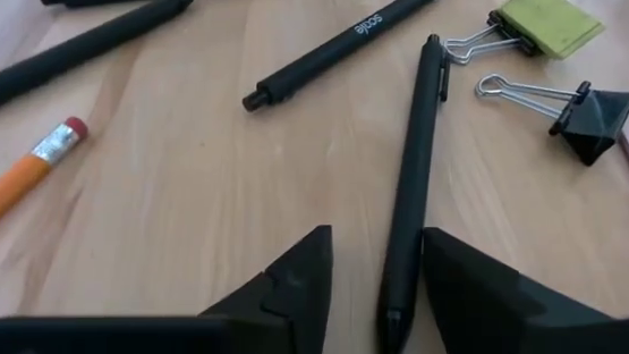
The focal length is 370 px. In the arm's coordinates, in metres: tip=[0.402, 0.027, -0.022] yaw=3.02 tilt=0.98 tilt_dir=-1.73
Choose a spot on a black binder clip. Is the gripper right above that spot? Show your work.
Black binder clip: pixel (593, 108)
Where the gripper would land: (376, 241)
Gap right in the image ≈ 0.075 m
Gap up in the image ≈ 0.043 m
Image right, in the arm's axes = (cos(yaw), sin(yaw)) = (cos(3.02), sin(3.02)) = (-0.993, 0.121)
Image up, in the arm's axes = (-sin(yaw), cos(yaw)) = (-0.121, -0.993)
Move = gap right * image right + gap up * image up = 0.075 * (-0.993, 0.121) + 0.043 * (-0.121, -0.993) = (-0.080, -0.034) m
Target = tip + move = (0.402, 0.027) + (-0.080, -0.034) = (0.322, -0.007) m
Distance to move = sqrt((-0.080)^2 + (-0.034)^2) = 0.087 m
Lined up (within 0.02 m)? 0.087 >= 0.02, so no
